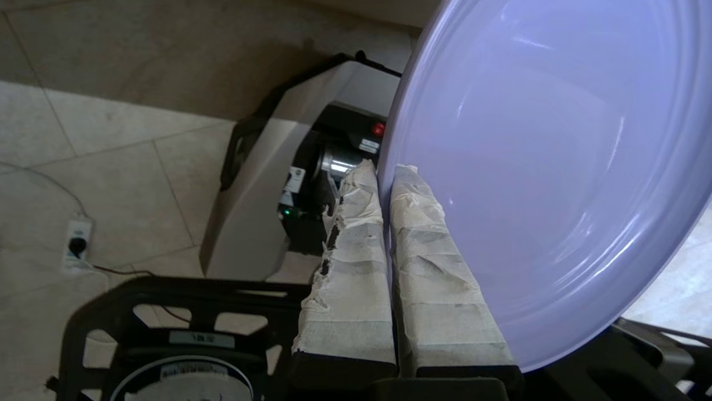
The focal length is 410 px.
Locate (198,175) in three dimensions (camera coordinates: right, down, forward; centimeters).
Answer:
(-42.4, -6.6, 109.0)

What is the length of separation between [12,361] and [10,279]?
0.320 m

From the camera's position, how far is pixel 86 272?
1.134 metres

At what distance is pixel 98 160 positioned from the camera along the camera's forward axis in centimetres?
100.7

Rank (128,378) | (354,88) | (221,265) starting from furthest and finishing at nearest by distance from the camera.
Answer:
(221,265) → (354,88) → (128,378)

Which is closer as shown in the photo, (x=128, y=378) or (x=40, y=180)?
(x=128, y=378)

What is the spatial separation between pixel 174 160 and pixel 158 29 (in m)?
0.318

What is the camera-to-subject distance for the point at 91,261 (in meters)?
1.118

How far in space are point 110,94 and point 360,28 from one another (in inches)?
24.51

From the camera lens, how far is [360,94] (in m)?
0.854

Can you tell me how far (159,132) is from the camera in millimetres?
1014

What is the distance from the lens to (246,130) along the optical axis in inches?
34.30

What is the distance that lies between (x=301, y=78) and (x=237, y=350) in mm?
673

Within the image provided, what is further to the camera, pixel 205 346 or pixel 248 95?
pixel 248 95

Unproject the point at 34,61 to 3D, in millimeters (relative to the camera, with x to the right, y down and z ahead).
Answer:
(-708, -305, 881)

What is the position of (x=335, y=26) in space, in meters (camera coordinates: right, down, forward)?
(-0.050, -0.428, 1.007)

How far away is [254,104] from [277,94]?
0.664ft

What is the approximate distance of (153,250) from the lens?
3.796ft

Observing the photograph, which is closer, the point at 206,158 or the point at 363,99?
the point at 363,99

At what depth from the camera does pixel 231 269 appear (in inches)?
39.51

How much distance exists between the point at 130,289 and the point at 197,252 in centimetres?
100.7

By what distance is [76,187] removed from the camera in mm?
1023

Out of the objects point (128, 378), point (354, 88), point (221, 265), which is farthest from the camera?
point (221, 265)
